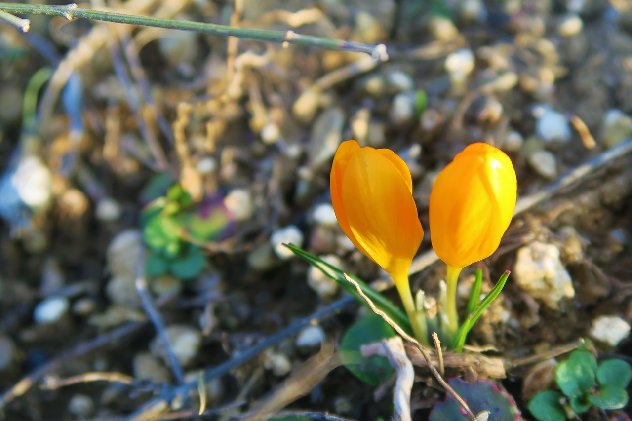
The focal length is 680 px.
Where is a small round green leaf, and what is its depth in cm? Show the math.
Location: (363, 337)
Opposite edges: (366, 315), (367, 382)
Span in pixels = √((367 - 366)² + (382 - 315)²) = 67 px
Physical span ≈ 1.8 cm
Distance = focal length · physical span / span in pixels = 680 · 1.8 / 67 = 18.3 cm
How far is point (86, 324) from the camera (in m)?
0.23
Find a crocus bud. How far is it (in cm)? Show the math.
Location: (376, 206)
Opposite edges: (350, 140), (407, 282)
Span in pixels = √((407 - 350)² + (282 - 140)²) = 153 px
Physical span ≈ 3.2 cm
Distance = focal length · physical span / span in pixels = 680 · 3.2 / 153 = 14.2 cm
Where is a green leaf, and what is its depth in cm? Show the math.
Location: (352, 289)
Opposite edges: (285, 244), (413, 333)
Span in pixels = √((413 - 285)² + (333 - 244)²) = 156 px
Physical span ≈ 3.9 cm
Distance = focal length · physical span / span in pixels = 680 · 3.9 / 156 = 17.0 cm
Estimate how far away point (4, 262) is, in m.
0.24
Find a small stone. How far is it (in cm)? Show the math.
Location: (543, 274)
Opposite edges: (522, 247), (562, 298)
Span in pixels = √((562 - 522)² + (298 - 247)²) = 65 px
Physical span ≈ 1.7 cm
Distance = focal length · physical span / span in pixels = 680 · 1.7 / 65 = 17.8 cm
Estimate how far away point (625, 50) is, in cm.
23.6
